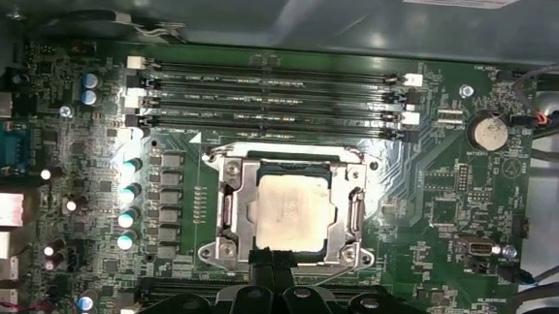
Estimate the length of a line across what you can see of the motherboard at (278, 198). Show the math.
Actual size ≈ 28.7 cm
Edges: (23, 192), (524, 205)
Size in pixels = √((524 - 23)² + (205 - 192)²) = 501 px
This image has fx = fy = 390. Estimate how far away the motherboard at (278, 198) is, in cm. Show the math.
Depth = focal length · actual size / size in pixels = 390 · 28.7 / 501 = 22.3 cm
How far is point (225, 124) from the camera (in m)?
0.221
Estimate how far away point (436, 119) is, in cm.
22.7
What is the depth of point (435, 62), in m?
0.226
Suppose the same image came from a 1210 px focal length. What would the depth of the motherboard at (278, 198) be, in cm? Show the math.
Depth = focal length · actual size / size in pixels = 1210 · 28.7 / 501 = 69.3 cm
